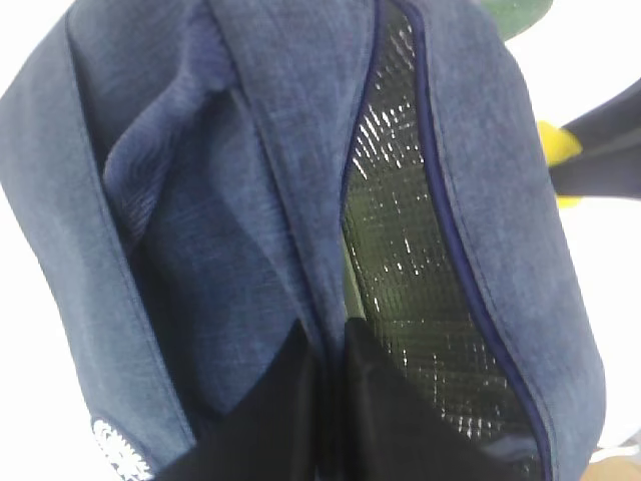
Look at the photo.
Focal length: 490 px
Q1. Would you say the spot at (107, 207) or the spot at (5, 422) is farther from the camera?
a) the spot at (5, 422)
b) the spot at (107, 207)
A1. a) the spot at (5, 422)

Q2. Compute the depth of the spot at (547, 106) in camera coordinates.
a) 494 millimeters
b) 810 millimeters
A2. a) 494 millimeters

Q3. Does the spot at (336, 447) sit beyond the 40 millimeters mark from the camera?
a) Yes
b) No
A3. a) Yes

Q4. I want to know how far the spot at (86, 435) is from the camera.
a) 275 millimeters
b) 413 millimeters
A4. a) 275 millimeters

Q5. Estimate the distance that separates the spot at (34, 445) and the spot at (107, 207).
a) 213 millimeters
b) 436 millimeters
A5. a) 213 millimeters

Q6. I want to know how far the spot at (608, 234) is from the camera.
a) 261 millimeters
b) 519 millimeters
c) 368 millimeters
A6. b) 519 millimeters

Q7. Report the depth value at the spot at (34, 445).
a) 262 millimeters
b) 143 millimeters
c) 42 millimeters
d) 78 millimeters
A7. a) 262 millimeters

